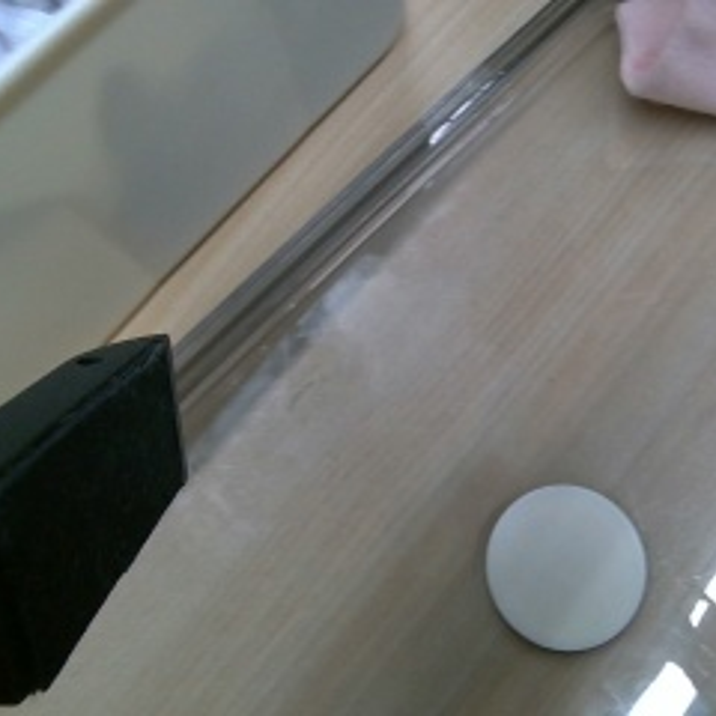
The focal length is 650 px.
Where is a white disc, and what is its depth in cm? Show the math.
Location: (568, 568)
Edge pixels: (565, 484), (565, 651)
Span in pixels = 651 - 484 = 167 px
Actual span: about 3.6 cm
Depth = focal length * actual span / span in pixels = 650 * 3.6 / 167 = 14.0 cm
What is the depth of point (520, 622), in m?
0.142
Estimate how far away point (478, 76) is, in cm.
18.5
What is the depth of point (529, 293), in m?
0.167
